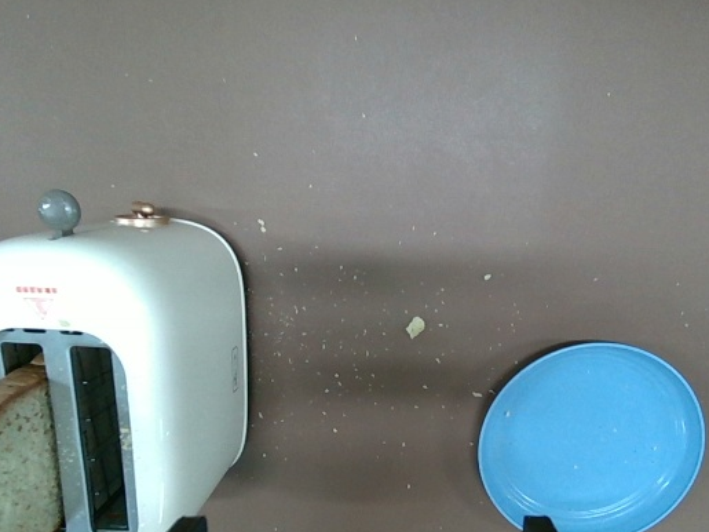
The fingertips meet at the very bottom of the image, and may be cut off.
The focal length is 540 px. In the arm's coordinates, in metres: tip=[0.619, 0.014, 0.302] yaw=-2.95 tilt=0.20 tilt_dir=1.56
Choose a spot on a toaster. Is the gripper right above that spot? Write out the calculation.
Toaster: pixel (128, 305)
Where the gripper would land: (402, 298)
Error right in the picture ≈ -0.151 m
Error up in the picture ≈ 0.034 m
Picture right, in the arm's axes = (cos(yaw), sin(yaw)) = (cos(-2.95), sin(-2.95)) = (-0.982, -0.190)
Picture up, in the arm's axes = (-sin(yaw), cos(yaw)) = (0.190, -0.982)
Move = error right · picture right + error up · picture up = -0.151 · (-0.982, -0.190) + 0.034 · (0.190, -0.982) = (0.155, -0.005) m
Goal = tip + move = (0.619, 0.014) + (0.155, -0.005) = (0.774, 0.009) m
Distance to move = √(0.155² + (-0.005)²) = 0.155 m
Lined up (within 0.02 m)? 0.155 ≥ 0.02, so no
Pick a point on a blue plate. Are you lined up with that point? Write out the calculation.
Blue plate: pixel (594, 436)
Where the gripper would land: (402, 298)
Error right in the picture ≈ 0.172 m
Error up in the picture ≈ -0.129 m
Picture right, in the arm's axes = (cos(yaw), sin(yaw)) = (cos(-2.95), sin(-2.95)) = (-0.982, -0.190)
Picture up, in the arm's axes = (-sin(yaw), cos(yaw)) = (0.190, -0.982)
Move = error right · picture right + error up · picture up = 0.172 · (-0.982, -0.190) + (-0.129) · (0.190, -0.982) = (-0.193, 0.094) m
Goal = tip + move = (0.619, 0.014) + (-0.193, 0.094) = (0.426, 0.108) m
Distance to move = √((-0.193)² + 0.094²) = 0.215 m
Lined up (within 0.02 m)? 0.215 ≥ 0.02, so no
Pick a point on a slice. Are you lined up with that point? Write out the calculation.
Slice: pixel (8, 505)
Where the gripper would land: (402, 298)
Error right in the picture ≈ -0.216 m
Error up in the picture ≈ -0.070 m
Picture right, in the arm's axes = (cos(yaw), sin(yaw)) = (cos(-2.95), sin(-2.95)) = (-0.982, -0.190)
Picture up, in the arm's axes = (-sin(yaw), cos(yaw)) = (0.190, -0.982)
Move = error right · picture right + error up · picture up = -0.216 · (-0.982, -0.190) + (-0.070) · (0.190, -0.982) = (0.199, 0.110) m
Goal = tip + move = (0.619, 0.014) + (0.199, 0.110) = (0.818, 0.124) m
Distance to move = √(0.199² + 0.110²) = 0.227 m
Lined up (within 0.02 m)? 0.227 ≥ 0.02, so no
